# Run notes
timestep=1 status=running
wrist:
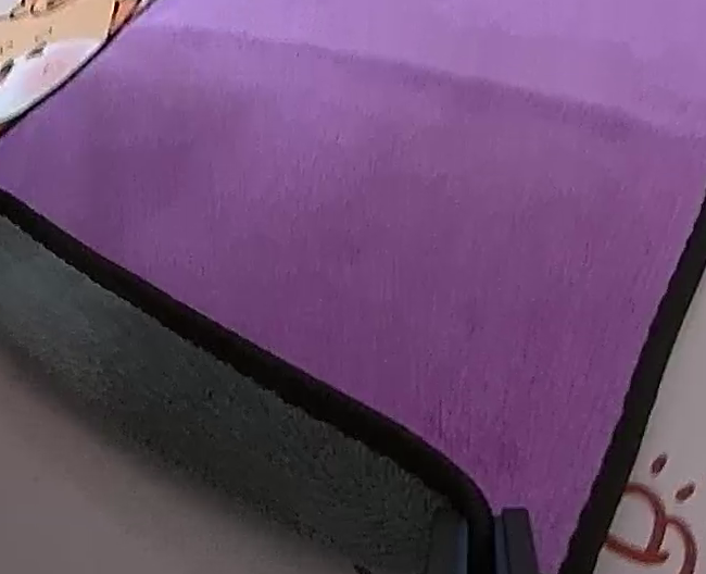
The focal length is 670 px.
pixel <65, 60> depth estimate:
32.4cm
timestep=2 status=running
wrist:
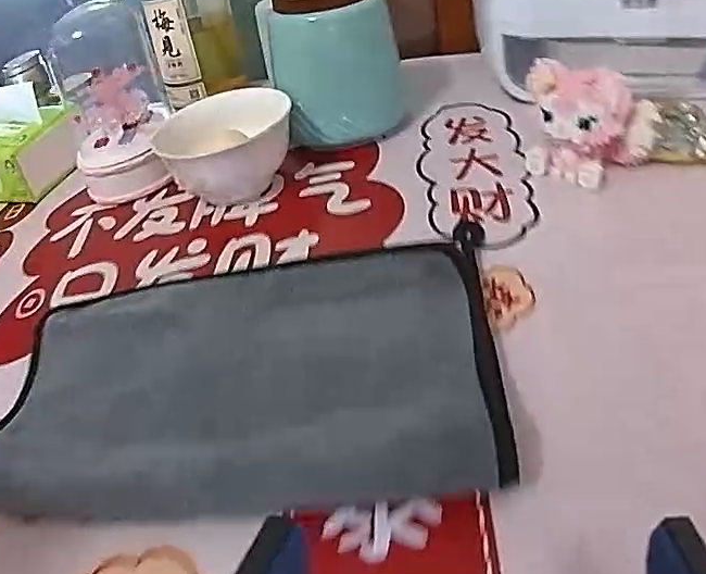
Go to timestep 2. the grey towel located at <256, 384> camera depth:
35.0cm
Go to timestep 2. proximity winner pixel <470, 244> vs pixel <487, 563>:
pixel <487, 563>
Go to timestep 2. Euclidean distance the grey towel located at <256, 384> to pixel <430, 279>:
12.0cm
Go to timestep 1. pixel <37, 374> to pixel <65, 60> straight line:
19.4cm
